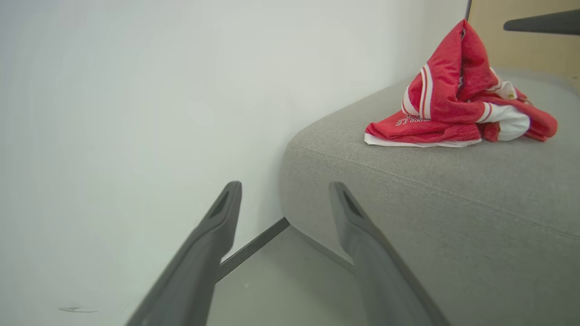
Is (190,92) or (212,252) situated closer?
(212,252)

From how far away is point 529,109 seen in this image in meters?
0.30

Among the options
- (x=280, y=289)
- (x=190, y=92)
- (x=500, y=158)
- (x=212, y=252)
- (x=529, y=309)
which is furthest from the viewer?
(x=280, y=289)

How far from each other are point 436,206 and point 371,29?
59.1cm

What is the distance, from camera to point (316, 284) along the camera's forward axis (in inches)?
20.61

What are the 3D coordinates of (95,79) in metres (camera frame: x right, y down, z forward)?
(-0.264, -0.103, 0.286)

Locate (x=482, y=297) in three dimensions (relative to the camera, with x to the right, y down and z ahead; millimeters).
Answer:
(250, 186, 273)

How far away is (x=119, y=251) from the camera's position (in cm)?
37.2

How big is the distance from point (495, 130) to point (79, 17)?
58.6 centimetres

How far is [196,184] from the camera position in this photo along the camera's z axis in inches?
17.25

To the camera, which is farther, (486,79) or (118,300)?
(118,300)

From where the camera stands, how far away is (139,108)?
33.3cm

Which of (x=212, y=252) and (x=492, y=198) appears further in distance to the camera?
(x=492, y=198)

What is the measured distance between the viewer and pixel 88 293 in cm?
35.2

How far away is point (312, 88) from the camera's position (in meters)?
0.58

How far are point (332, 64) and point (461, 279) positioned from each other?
1.762ft

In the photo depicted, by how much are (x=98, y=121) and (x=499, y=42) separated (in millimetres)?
1618

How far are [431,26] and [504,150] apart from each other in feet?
3.06

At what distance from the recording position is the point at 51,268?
0.31 metres

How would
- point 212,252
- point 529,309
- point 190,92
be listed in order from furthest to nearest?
point 190,92, point 529,309, point 212,252

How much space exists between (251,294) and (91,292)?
31.0 centimetres

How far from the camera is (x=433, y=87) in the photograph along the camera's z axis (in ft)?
1.06

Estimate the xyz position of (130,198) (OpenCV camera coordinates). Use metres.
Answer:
(-0.268, 0.071, 0.361)
